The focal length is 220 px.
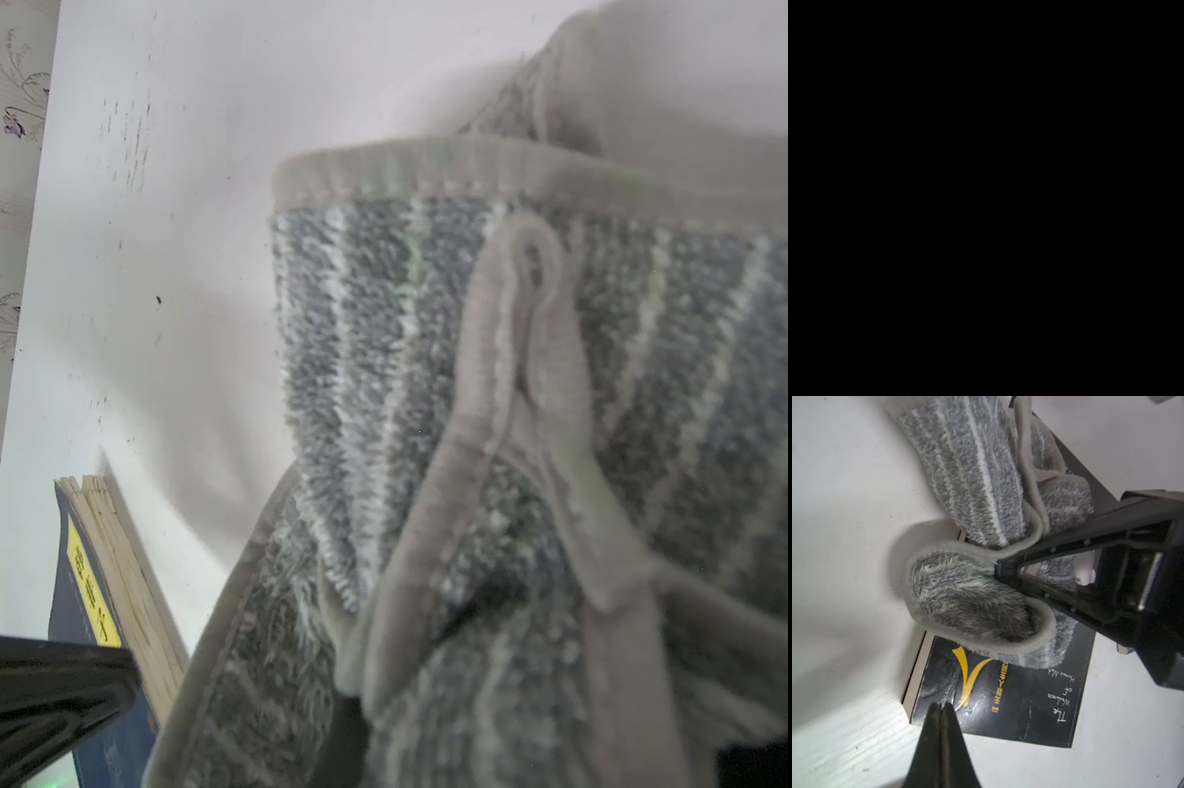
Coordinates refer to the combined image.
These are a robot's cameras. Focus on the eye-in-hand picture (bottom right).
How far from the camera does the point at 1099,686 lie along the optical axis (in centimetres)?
23.7

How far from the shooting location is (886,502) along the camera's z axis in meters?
0.11

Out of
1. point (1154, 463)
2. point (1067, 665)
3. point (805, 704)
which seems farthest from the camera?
point (1154, 463)

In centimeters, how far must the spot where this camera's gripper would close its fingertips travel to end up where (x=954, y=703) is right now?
4.2

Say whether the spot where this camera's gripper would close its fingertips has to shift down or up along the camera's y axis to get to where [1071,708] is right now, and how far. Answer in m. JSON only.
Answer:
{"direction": "down", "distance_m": 0.037}

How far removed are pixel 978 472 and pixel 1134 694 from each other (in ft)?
0.92

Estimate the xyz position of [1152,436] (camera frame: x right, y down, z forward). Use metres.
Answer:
(0.171, -0.157, 0.274)

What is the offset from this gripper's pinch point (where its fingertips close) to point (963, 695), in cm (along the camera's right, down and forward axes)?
(0.4, 1.0, 4.2)

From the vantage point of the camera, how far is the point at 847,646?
10.3 cm

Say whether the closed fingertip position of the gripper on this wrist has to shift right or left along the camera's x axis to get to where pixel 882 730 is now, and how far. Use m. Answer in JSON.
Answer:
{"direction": "left", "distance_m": 0.040}

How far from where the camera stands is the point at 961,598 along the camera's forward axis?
0.13 meters

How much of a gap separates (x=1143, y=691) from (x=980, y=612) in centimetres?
25.3

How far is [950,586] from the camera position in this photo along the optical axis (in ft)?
0.41

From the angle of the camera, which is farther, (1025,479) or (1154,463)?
(1154,463)

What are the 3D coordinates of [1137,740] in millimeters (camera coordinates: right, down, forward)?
(158, 152, 280)

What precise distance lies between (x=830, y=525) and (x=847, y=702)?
87 mm

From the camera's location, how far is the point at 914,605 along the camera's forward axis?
11.2cm

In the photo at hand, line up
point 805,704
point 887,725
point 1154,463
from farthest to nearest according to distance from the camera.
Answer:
point 1154,463
point 887,725
point 805,704

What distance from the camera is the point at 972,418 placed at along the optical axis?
95mm

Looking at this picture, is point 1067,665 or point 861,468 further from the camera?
point 1067,665

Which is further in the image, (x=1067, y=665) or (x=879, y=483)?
(x=1067, y=665)

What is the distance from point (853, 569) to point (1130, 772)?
335mm

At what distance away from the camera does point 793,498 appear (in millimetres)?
88

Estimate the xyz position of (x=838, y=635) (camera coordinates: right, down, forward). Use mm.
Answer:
(-77, 21, 101)

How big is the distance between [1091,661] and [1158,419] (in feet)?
0.85

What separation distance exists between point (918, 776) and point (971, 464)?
0.371 feet

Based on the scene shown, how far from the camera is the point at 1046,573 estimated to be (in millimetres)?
137
